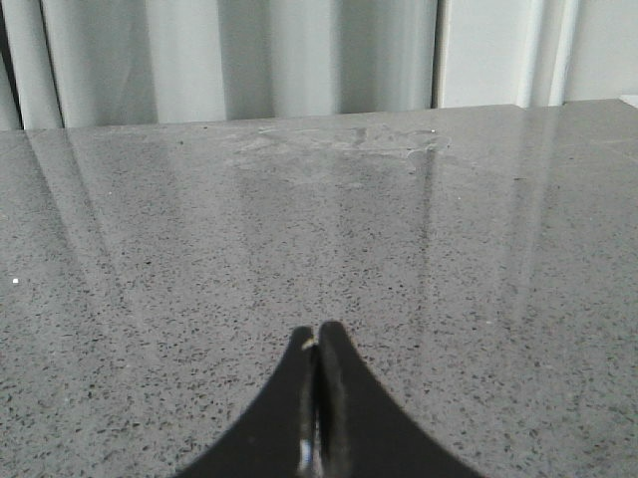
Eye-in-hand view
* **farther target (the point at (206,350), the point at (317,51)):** The point at (317,51)
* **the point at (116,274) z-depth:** 33 centimetres
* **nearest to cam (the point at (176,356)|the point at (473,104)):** The point at (176,356)
